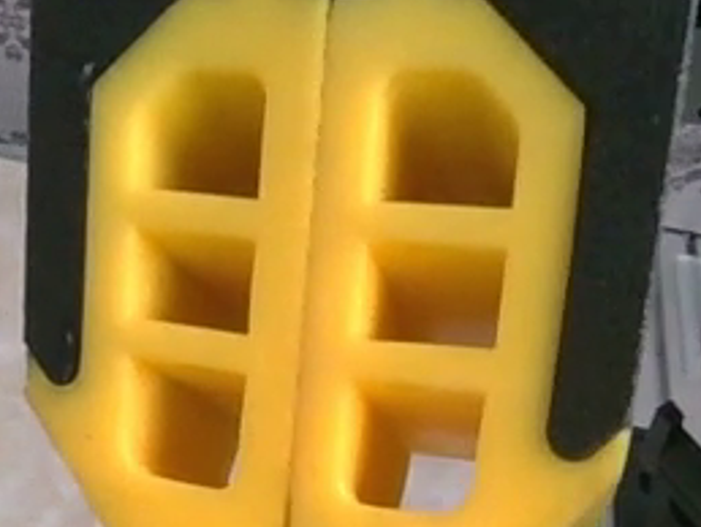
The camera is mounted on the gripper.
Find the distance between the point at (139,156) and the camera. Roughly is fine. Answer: The depth is 0.09 m.
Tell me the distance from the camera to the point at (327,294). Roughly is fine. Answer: 0.09 m or so.
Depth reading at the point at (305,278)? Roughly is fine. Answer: Estimated at 0.09 m.
